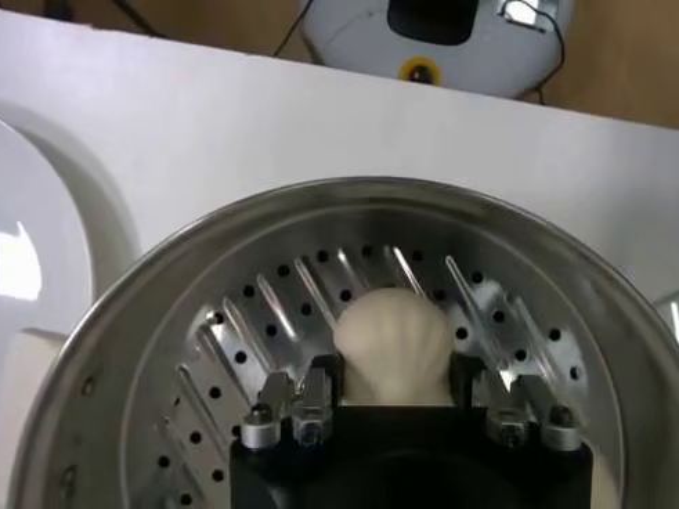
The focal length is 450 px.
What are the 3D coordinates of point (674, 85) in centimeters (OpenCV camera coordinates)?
(83.8, -42.5, 106.4)

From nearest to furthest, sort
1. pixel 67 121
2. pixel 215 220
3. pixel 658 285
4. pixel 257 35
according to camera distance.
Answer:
pixel 215 220 < pixel 658 285 < pixel 67 121 < pixel 257 35

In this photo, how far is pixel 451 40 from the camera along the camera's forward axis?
85.3 cm

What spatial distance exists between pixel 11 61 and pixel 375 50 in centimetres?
61.7

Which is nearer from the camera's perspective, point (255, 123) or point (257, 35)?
point (255, 123)

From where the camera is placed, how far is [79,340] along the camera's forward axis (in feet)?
0.622

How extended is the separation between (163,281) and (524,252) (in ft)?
0.595

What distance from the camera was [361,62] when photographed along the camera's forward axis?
0.873 metres

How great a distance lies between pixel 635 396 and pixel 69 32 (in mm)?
507

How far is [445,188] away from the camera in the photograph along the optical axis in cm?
17.5

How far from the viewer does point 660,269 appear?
0.377m

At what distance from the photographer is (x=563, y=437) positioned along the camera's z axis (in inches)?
5.40

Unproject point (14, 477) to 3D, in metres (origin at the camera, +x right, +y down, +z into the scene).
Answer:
(-0.128, 0.088, 0.188)

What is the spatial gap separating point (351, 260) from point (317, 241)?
0.021m

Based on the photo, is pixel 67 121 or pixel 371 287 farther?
pixel 67 121

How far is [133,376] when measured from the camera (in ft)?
0.799

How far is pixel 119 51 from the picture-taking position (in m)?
0.409

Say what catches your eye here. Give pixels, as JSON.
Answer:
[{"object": "baozi", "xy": [392, 346]}]
